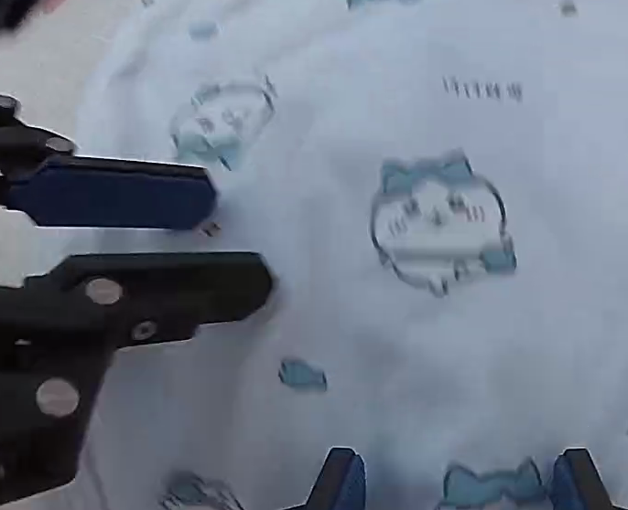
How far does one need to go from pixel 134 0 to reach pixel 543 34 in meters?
0.210

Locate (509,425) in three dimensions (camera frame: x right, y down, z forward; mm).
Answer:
(52, 46, 140)

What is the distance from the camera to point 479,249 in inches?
6.35

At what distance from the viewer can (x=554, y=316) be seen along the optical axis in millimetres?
147

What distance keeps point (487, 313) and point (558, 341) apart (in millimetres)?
22

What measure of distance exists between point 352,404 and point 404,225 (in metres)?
0.056

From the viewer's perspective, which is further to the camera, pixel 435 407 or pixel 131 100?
pixel 131 100

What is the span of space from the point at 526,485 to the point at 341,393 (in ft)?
0.191

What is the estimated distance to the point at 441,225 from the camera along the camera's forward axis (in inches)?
6.59

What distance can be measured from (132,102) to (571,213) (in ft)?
0.598

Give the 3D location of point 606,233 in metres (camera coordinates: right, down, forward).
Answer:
(0.083, -0.008, 0.146)

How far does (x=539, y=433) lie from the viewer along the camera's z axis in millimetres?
136

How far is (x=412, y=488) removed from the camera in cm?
14.4

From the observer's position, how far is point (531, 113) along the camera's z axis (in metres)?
0.167

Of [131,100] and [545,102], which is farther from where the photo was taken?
[131,100]

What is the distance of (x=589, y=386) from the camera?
0.448ft

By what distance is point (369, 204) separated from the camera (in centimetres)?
17.5

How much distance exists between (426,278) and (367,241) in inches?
0.84

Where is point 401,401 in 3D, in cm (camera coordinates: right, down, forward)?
(2.4, 4.1, 15.2)

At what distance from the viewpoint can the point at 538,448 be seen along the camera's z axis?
0.442 feet
